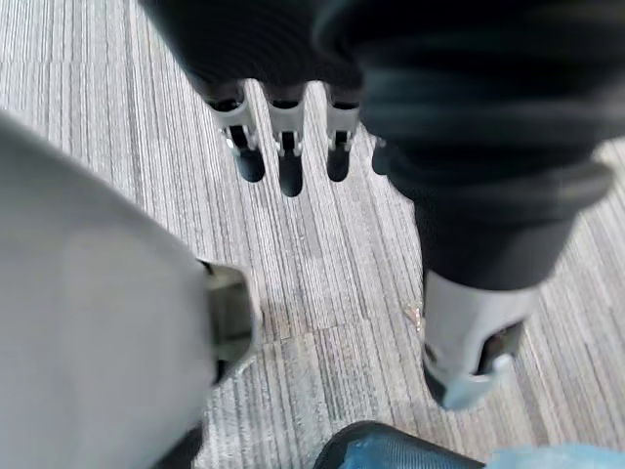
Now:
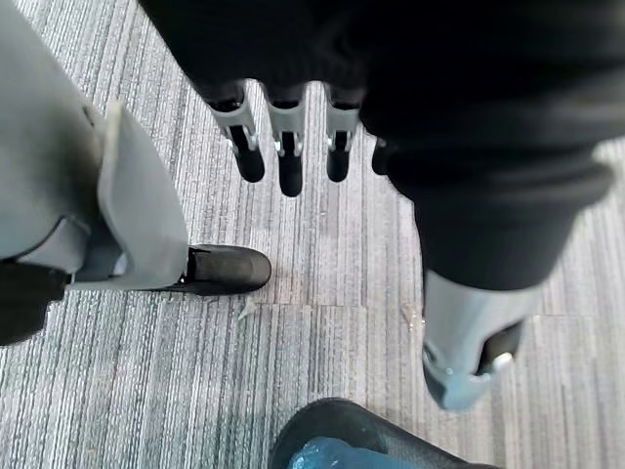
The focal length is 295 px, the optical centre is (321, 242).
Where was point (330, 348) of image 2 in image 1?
[342, 370]
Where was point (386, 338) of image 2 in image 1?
[395, 345]
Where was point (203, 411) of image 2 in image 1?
out of view
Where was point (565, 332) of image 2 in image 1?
[574, 289]
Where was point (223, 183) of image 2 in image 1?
[195, 234]
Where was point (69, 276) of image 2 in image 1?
moved
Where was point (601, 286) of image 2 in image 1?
[597, 234]
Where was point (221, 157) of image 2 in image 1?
[187, 209]
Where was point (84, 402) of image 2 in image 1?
out of view
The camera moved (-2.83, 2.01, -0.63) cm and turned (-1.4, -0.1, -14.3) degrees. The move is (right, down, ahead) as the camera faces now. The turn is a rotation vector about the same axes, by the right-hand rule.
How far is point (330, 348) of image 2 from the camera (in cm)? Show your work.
In image 1: (342, 370)
Lens distortion: small
Corrected for the turn = (342, 370) rotated by (1.4, 0.1, 14.3) degrees = (311, 363)
Shift in x = 311 - 330 = -19 px
Pixels from centre = 311 - 321 = -10 px
Depth = (focal length × move right - pixels from centre × move ahead) / shift = (295 × (-2.83) - (-10) × (-0.63)) / (-19) = (-834.85 - 6.3) / (-19) = -841.15 / (-19) = 44.3 cm
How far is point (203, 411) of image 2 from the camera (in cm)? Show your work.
In image 1: out of view, so can't triangulate
Depth ≈ 38.4 cm
